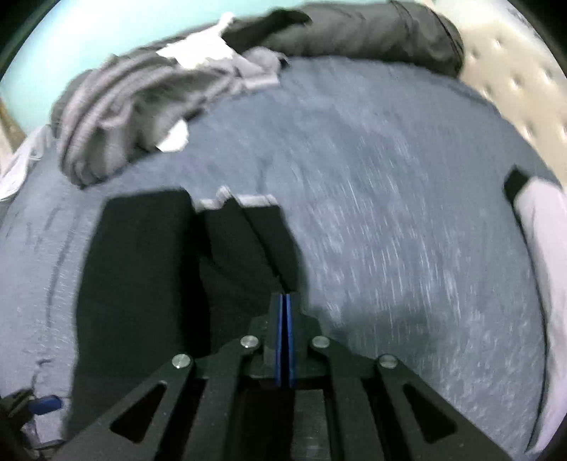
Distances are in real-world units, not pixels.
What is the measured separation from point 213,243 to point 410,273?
169 millimetres

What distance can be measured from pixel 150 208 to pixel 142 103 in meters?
0.236

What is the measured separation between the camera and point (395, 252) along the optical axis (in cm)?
17.0

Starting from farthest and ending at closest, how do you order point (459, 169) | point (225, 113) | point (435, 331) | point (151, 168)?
point (225, 113)
point (151, 168)
point (459, 169)
point (435, 331)

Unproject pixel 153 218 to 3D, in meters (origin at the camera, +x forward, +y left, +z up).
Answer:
(0.178, 0.120, 0.022)

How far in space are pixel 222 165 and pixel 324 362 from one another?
24.7cm

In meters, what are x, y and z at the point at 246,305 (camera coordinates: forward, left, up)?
(0.154, 0.027, -0.047)

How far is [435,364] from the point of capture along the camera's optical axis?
0.380 ft

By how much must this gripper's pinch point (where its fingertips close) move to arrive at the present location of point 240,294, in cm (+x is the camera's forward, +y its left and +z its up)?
(2.9, 3.2, -0.3)

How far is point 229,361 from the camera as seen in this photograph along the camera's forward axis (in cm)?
6.9

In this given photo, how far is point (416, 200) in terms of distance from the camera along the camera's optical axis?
7.71 inches

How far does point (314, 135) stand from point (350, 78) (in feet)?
0.960

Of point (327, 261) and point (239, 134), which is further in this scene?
point (239, 134)

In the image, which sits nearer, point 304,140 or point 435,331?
point 435,331

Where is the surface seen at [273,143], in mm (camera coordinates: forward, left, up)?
(266, 12, 131)

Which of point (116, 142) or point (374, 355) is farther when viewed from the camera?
point (116, 142)

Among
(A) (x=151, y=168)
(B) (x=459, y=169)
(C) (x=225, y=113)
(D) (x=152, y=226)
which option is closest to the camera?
(D) (x=152, y=226)

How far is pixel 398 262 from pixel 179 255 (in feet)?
0.595

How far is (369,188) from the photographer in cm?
21.0

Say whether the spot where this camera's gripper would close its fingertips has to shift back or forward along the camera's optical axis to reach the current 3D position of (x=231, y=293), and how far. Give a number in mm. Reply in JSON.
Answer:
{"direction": "forward", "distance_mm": 30}

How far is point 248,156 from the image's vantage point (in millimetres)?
256

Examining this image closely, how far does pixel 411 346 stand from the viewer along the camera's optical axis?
0.129 meters

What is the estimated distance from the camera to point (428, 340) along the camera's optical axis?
127 mm

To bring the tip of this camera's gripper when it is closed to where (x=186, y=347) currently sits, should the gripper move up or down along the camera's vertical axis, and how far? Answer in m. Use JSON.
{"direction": "down", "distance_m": 0.038}

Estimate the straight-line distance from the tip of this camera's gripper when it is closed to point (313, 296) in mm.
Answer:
40

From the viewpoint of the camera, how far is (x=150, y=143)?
0.287 metres

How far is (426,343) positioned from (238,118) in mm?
388
